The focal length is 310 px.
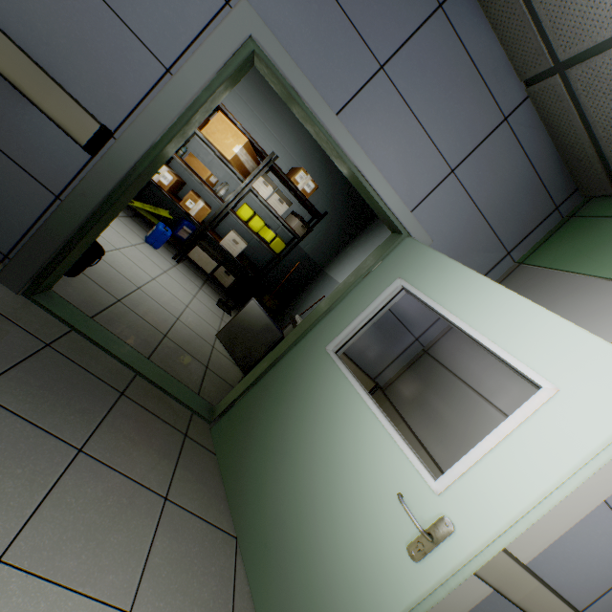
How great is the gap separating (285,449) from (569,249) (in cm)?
236

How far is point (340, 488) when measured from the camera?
1.56m

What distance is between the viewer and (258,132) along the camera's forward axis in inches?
205

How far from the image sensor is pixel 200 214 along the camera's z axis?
15.7 feet

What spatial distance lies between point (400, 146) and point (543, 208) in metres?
1.27

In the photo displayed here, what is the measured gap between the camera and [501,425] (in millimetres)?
1306

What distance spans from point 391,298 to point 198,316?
268 cm

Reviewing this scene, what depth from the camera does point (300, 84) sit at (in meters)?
1.84

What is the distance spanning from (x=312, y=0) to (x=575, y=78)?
1.60 m

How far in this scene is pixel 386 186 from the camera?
209cm

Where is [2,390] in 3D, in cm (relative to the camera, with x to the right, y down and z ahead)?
(-140, 39, 141)

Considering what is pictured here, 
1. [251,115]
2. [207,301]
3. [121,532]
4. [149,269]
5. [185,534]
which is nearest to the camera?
[121,532]

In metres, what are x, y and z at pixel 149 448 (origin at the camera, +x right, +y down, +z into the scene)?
(-0.92, 0.84, 1.79)

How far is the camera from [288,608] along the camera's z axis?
143 cm

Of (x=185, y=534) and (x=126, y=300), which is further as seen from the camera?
(x=126, y=300)

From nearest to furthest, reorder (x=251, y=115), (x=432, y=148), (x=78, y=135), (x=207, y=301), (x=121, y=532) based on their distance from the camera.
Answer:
(x=121, y=532) → (x=78, y=135) → (x=432, y=148) → (x=207, y=301) → (x=251, y=115)

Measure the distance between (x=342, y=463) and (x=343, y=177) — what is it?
5.16 m

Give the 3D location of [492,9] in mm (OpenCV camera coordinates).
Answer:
(1132, -1798, 1853)

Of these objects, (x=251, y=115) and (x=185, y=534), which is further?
(x=251, y=115)

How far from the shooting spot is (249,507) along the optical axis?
1801 millimetres

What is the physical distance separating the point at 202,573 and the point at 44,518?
756 mm

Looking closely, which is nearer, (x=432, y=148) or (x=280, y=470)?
(x=280, y=470)

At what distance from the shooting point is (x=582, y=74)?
68.9 inches
